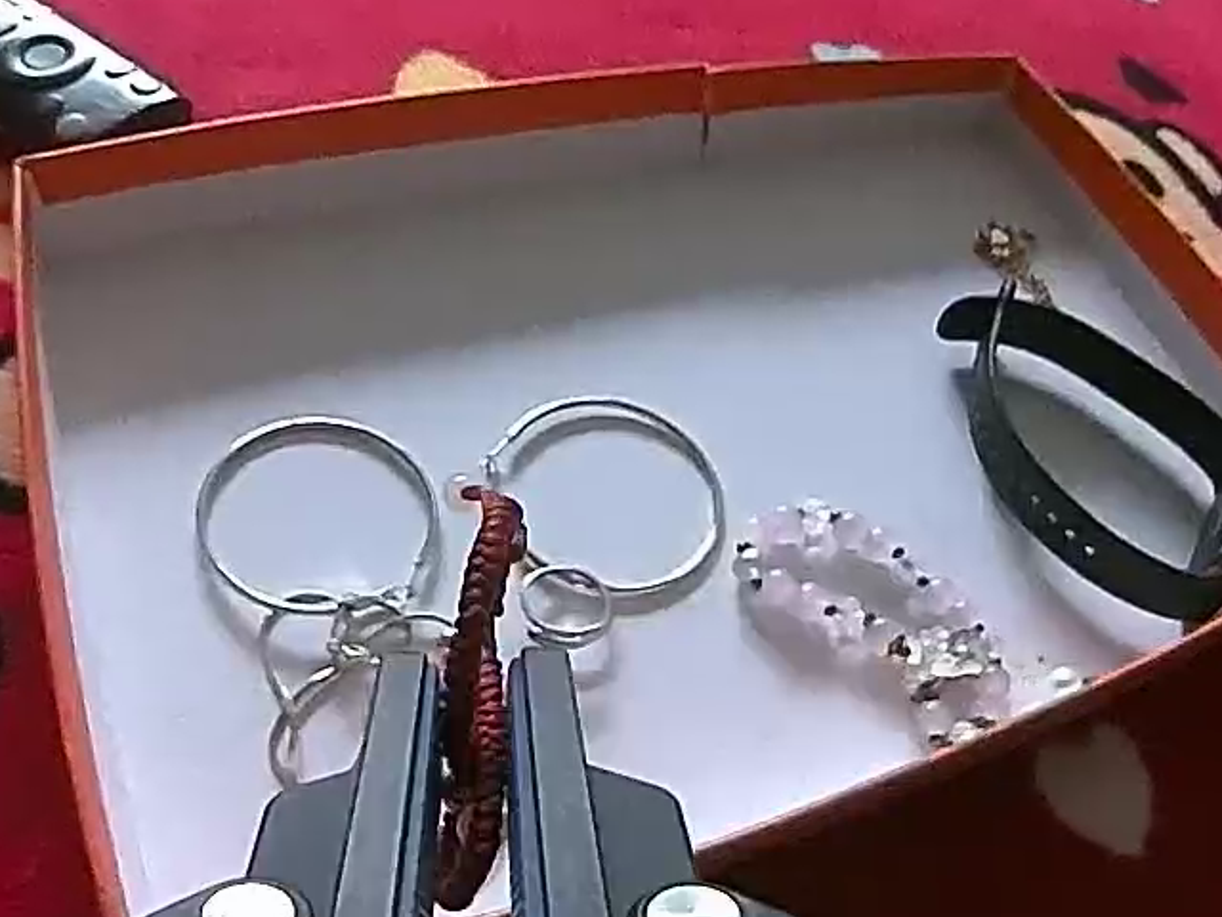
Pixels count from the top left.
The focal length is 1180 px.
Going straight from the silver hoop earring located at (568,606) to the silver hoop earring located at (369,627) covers 1.5 in.
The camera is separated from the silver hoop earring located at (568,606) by 9.0 in.
